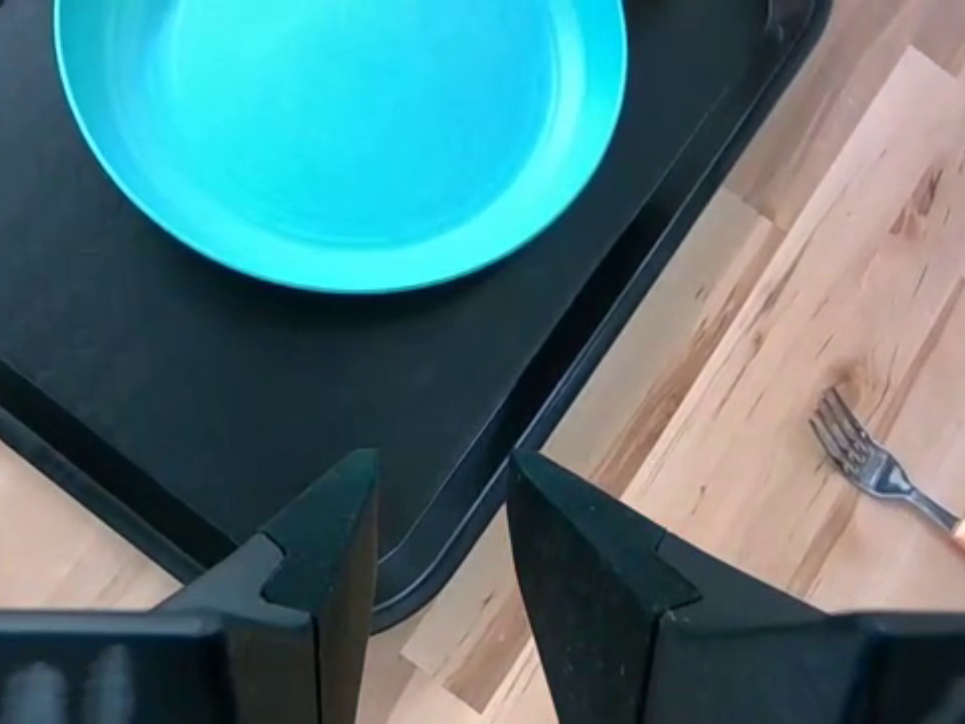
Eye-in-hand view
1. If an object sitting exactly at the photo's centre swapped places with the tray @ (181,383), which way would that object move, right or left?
Left
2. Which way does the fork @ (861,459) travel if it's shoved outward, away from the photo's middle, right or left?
Right
